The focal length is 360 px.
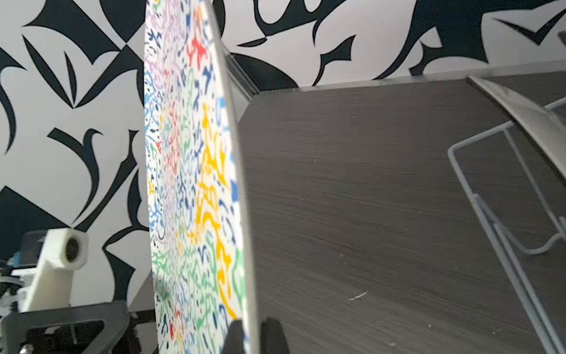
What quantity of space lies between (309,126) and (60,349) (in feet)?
1.691

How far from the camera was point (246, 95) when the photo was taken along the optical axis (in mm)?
890

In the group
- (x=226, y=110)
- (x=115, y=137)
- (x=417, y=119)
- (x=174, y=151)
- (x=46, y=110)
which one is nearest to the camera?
(x=226, y=110)

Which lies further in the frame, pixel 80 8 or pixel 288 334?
pixel 80 8

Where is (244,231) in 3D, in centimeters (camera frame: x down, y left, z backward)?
(1.1, 0.9, -8.4)

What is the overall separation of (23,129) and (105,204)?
0.647 ft

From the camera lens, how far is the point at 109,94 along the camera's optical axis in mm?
677

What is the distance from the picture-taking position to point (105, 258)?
0.715 metres

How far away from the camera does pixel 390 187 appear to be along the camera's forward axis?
0.509 metres

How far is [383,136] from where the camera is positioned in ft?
1.857

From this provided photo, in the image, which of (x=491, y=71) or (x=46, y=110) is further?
(x=46, y=110)

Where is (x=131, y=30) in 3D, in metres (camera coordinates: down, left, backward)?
(-0.284, 0.313, -0.692)

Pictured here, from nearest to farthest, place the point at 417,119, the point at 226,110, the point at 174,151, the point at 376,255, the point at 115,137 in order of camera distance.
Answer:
the point at 226,110 < the point at 174,151 < the point at 376,255 < the point at 417,119 < the point at 115,137

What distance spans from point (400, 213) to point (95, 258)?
0.570 m

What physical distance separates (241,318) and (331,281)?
1.355ft

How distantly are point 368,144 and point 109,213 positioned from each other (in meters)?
0.512

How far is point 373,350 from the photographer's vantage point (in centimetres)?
41.2

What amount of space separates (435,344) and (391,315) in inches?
1.93

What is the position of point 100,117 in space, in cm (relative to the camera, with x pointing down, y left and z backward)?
(-11.1, 35.9, -67.0)

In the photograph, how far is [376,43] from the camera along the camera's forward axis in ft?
2.006

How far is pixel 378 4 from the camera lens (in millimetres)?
550

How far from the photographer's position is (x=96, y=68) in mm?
653
